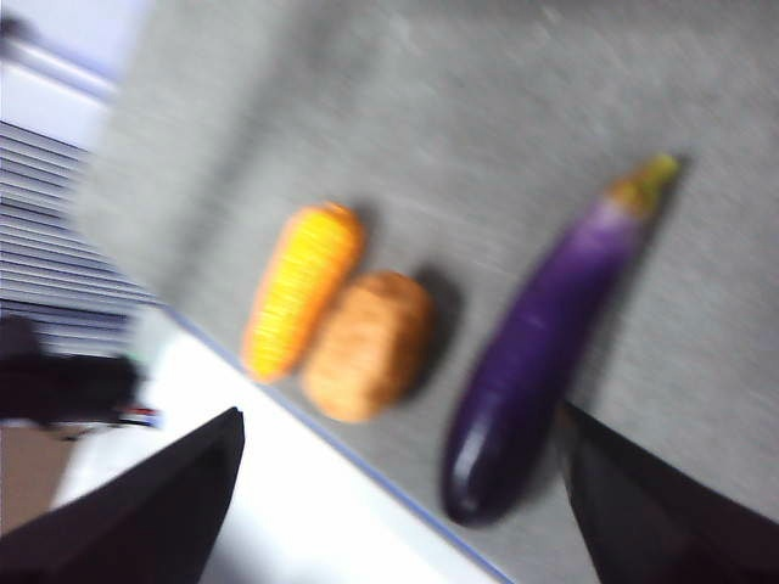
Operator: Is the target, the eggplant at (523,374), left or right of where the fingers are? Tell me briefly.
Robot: It's right for the eggplant.
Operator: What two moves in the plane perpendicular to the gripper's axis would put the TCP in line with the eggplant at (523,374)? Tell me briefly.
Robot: You'd move 5.6 cm to the right and 5.5 cm down.
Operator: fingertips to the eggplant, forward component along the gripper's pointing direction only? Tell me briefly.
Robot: Approximately 11.6 cm.
